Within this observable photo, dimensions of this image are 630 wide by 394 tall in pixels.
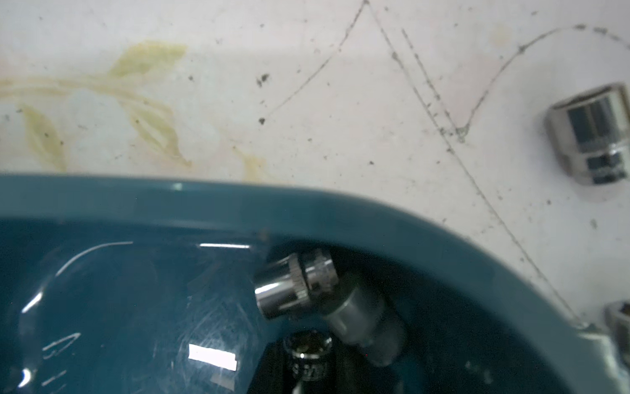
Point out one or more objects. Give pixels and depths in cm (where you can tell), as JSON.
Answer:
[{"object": "socket", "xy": [306, 372], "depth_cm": 7.7}, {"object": "storage box", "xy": [168, 199]}]

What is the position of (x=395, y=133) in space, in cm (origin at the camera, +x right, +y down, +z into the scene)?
(2.8, -2.1, 10.1)

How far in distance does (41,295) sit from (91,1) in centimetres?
10.2

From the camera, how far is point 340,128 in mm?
101

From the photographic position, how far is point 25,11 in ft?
0.332

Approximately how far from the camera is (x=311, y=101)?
0.101 metres

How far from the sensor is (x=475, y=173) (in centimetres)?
10.1

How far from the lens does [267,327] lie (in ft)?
0.320

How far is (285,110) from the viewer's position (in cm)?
10.1

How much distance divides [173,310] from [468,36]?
0.138 metres

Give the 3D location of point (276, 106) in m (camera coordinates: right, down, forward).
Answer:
(-0.014, -0.030, 0.101)

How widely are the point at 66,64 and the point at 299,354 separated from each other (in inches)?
4.95

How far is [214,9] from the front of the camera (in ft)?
0.331

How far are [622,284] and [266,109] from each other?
136 millimetres

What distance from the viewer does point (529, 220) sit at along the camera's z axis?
101 mm
